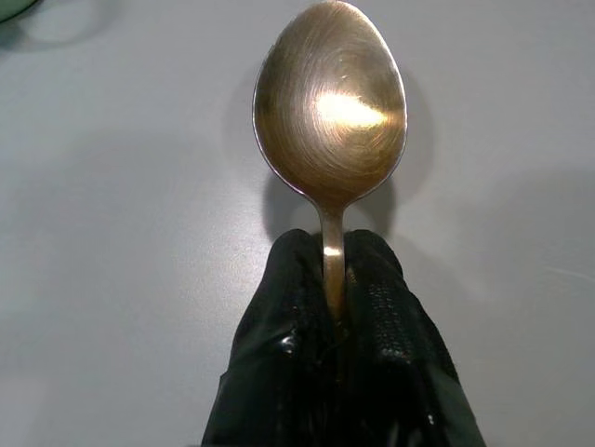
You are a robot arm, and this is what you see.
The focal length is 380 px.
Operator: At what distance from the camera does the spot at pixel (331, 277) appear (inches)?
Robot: Estimated at 3.4 inches.
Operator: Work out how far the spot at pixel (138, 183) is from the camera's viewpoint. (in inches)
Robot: Approximately 5.3 inches.
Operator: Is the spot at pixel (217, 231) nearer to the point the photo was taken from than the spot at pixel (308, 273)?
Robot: No
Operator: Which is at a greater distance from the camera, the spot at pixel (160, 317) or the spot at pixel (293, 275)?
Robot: The farther one is the spot at pixel (160, 317).
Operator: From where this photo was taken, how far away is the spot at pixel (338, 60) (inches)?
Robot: Roughly 4.4 inches from the viewpoint.
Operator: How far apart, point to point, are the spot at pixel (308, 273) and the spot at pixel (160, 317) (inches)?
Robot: Close to 2.6 inches.
